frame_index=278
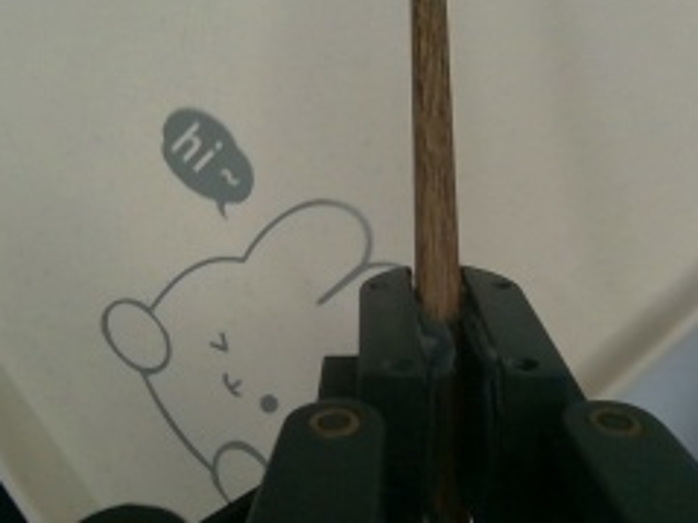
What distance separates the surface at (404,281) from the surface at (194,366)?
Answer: 0.078 metres
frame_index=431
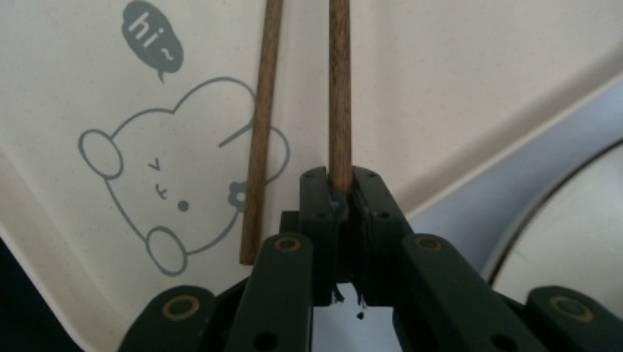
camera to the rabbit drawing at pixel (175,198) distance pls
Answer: 0.129 metres
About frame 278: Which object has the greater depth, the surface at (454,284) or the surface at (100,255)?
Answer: the surface at (100,255)
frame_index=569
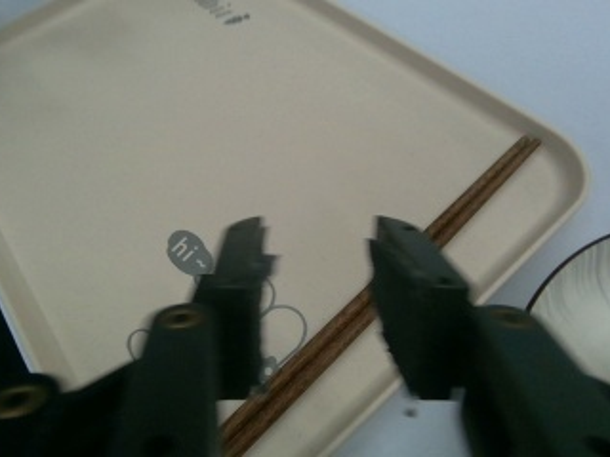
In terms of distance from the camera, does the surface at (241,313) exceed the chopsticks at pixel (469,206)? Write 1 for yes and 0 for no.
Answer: 0
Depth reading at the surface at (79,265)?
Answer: 0.213 metres
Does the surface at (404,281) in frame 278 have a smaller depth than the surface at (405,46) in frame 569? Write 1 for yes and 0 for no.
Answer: 1
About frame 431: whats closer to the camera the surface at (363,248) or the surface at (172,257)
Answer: the surface at (363,248)
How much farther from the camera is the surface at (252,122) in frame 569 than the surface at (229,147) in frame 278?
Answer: 0.076 metres
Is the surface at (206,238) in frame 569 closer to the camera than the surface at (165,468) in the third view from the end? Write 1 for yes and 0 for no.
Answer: 0
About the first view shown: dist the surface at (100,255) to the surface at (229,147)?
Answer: 0.045 metres
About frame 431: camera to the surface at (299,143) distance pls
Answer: 0.129 metres
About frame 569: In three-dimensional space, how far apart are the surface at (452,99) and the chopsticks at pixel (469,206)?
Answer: 0.074 metres
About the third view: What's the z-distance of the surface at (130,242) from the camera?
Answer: 0.218 metres
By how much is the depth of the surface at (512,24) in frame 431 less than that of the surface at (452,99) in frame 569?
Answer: 0.121 metres
